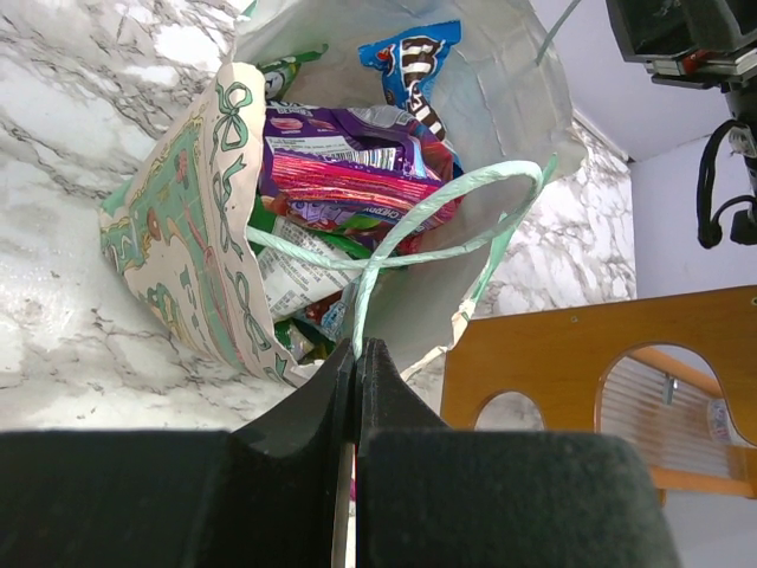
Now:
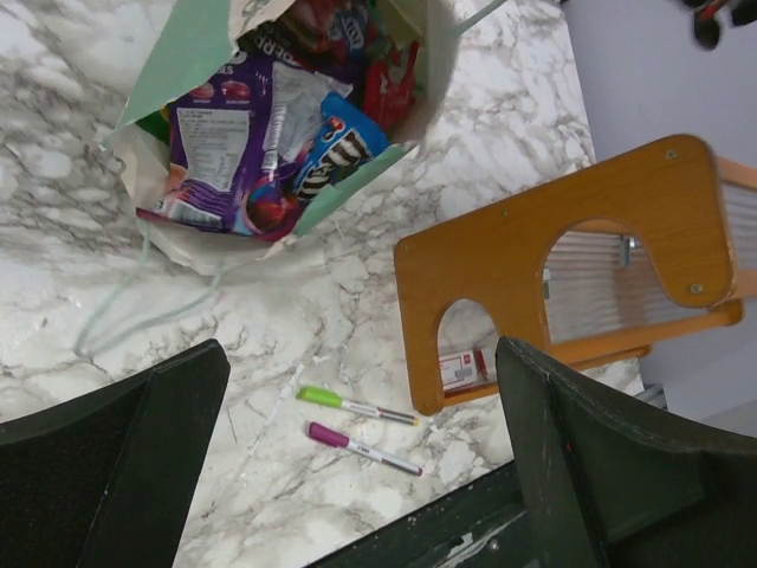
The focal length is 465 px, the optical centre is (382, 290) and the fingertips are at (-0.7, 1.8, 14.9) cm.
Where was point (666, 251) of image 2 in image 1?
[744, 388]
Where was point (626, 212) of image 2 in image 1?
[704, 343]
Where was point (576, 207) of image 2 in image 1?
[653, 328]
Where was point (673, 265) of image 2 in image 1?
[750, 403]
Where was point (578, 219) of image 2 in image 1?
[653, 340]
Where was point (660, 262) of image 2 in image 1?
[736, 398]
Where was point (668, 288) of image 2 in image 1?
[741, 425]
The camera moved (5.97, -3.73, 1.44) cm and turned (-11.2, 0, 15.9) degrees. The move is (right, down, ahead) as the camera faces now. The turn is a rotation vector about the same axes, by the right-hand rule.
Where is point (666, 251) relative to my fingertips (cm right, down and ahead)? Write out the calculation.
Match in image 1: (744, 388)
Lens distortion: small
Without the rotation = (744, 388) rotated by (11.2, 0, -15.9) degrees = (744, 195)
Disparity in x = 744 − 666 = 78 px
Pixels from centre = 744 − 382 = 362 px
Depth = (focal length × move right − pixels from centre × move ahead) / disparity = (465 × 5.97 − 362 × 1.44) / 78 = (2776.05 − 521.28) / 78 = 2254.77 / 78 = 28.9 cm
Right of the camera ≈ 17.8 cm
Down from the camera ≈ -2.5 cm
From the fingertips = (right, down, depth) − fingertips = (17.8, -2.5, 28.9) − (-0.7, 1.8, 14.9) = (18.5, -4.3, 14.0) cm
Between the fingers? no
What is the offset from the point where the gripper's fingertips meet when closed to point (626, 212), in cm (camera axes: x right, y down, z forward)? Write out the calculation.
Match in image 1: (704, 343)
Lens distortion: small
Without the rotation = (704, 343) rotated by (11.2, 0, -15.9) degrees = (699, 161)
Disparity in x = 699 − 626 = 73 px
Pixels from centre = 699 − 382 = 317 px
Depth = (focal length × move right − pixels from centre × move ahead) / disparity = (465 × 5.97 − 317 × 1.44) / 73 = (2776.05 − 456.48) / 73 = 2319.57 / 73 = 31.8 cm
Right of the camera = (x − centre x) × depth / focal length = (626 − 382) × 31.8 / 465 = 16.7 cm
Down from the camera = (y − centre y) × depth / focal length = (212 − 290) × 31.8 / 465 = -5.3 cm
From the fingertips = (right, down, depth) − fingertips = (16.7, -5.3, 31.8) − (-0.7, 1.8, 14.9) = (17.4, -7.1, 16.9) cm
Between the fingers? no
